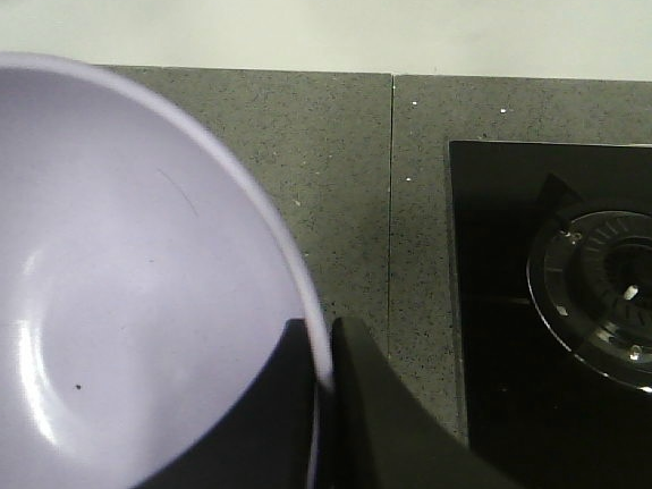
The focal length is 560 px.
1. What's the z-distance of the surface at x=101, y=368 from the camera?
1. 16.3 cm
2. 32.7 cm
1
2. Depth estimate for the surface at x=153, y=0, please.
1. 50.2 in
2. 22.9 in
2
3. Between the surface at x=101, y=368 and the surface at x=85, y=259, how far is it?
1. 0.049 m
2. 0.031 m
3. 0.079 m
2
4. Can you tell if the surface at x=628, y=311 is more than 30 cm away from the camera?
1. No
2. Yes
2
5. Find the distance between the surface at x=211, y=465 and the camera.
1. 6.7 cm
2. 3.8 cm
1
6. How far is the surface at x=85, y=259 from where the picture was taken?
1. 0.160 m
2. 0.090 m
1
